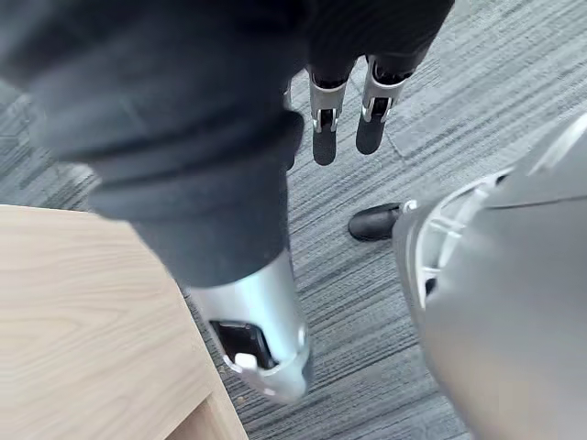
Q1. Of the spot at (390, 315) and the spot at (269, 322), which one is farther from the camera?
A1. the spot at (390, 315)

Q2. Of the carpet @ (459, 102) and the spot at (283, 424), which one is farther from the camera?
A2. the spot at (283, 424)

Q3. Of the spot at (310, 183) and the spot at (526, 268), which one is farther from the camera?
A3. the spot at (310, 183)

Q4. What distance separates the spot at (469, 58) from the camera? In centimeters, please.
A4. approximately 53.5cm

Q5. Estimate the real-world distance between the spot at (360, 267) and the carpet @ (459, 102). In centimeters, please.
A5. approximately 37.3cm

Q6. Roughly how far is the spot at (390, 315) from the spot at (526, 268) in the actual scene? In centimeters, please.
A6. approximately 50.6cm

Q7. Tell me the distance between the camera and the spot at (360, 267). In centimeters, please.
A7. approximately 58.3cm

